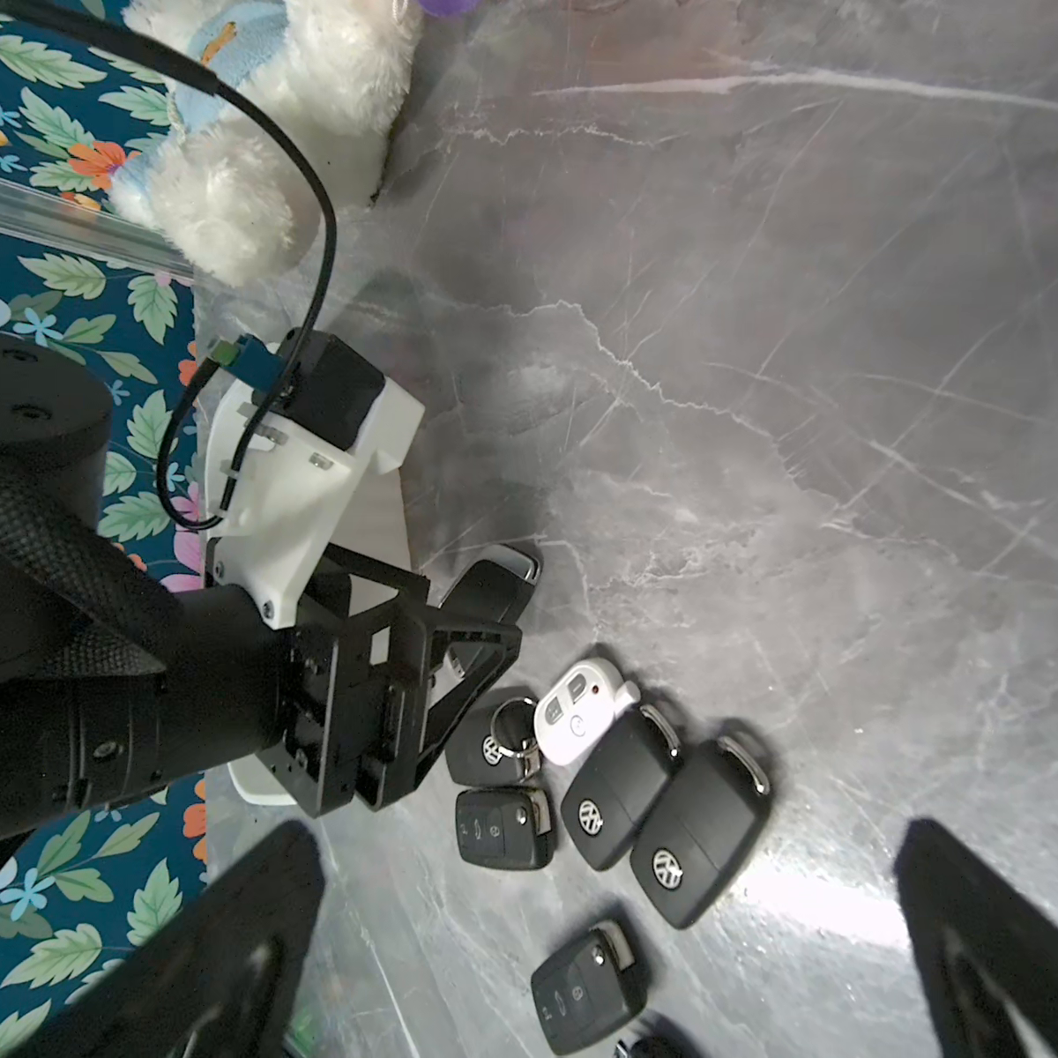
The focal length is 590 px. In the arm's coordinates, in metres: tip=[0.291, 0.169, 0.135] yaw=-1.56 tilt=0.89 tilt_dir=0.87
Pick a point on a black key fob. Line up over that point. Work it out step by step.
Black key fob: at (708, 817)
Where the gripper would land: (860, 712)
Error right in the image ≈ -0.047 m
Error up in the image ≈ -0.039 m
Image right, in the arm's axes = (cos(yaw), sin(yaw)) = (cos(-1.56), sin(-1.56)) = (0.011, -1.000)
Image up, in the arm's axes = (-sin(yaw), cos(yaw)) = (1.000, 0.011)
Move = error right × image right + error up × image up = -0.047 × (0.011, -1.000) + (-0.039) × (1.000, 0.011) = (-0.040, 0.047) m
Target = tip + move = (0.291, 0.169) + (-0.040, 0.047) = (0.251, 0.216) m
Distance to move = √((-0.040)² + 0.047²) = 0.062 m
Lined up to begin with (within 0.02 m)? 0.062 ≥ 0.02, so no
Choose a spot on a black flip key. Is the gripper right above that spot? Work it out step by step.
Black flip key: at (591, 994)
Where the gripper would land: (860, 712)
Error right in the image ≈ -0.102 m
Error up in the image ≈ -0.120 m
Image right, in the arm's axes = (cos(yaw), sin(yaw)) = (cos(-1.56), sin(-1.56)) = (0.011, -1.000)
Image up, in the arm's axes = (-sin(yaw), cos(yaw)) = (1.000, 0.011)
Move = error right × image right + error up × image up = -0.102 × (0.011, -1.000) + (-0.120) × (1.000, 0.011) = (-0.121, 0.101) m
Target = tip + move = (0.291, 0.169) + (-0.121, 0.101) = (0.170, 0.270) m
Distance to move = √((-0.121)² + 0.101²) = 0.158 m
Lined up (within 0.02 m)? 0.158 ≥ 0.02, so no
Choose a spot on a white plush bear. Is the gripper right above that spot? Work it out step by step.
White plush bear: at (314, 56)
Where the gripper would land: (860, 712)
Error right in the image ≈ -0.219 m
Error up in the image ≈ 0.272 m
Image right, in the arm's axes = (cos(yaw), sin(yaw)) = (cos(-1.56), sin(-1.56)) = (0.011, -1.000)
Image up, in the arm's axes = (-sin(yaw), cos(yaw)) = (1.000, 0.011)
Move = error right × image right + error up × image up = -0.219 × (0.011, -1.000) + 0.272 × (1.000, 0.011) = (0.270, 0.222) m
Target = tip + move = (0.291, 0.169) + (0.270, 0.222) = (0.561, 0.391) m
Distance to move = √(0.270² + 0.222²) = 0.350 m
Lined up (within 0.02 m)? 0.350 ≥ 0.02, so no
